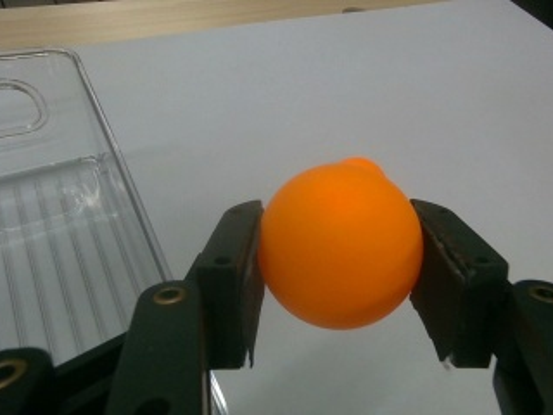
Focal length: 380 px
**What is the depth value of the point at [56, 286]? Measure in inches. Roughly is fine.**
7 in

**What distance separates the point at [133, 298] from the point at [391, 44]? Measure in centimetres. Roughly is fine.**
34 cm

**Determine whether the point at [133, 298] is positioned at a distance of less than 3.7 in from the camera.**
no

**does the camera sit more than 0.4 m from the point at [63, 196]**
no

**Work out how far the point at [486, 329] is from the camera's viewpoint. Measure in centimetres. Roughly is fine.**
6 cm

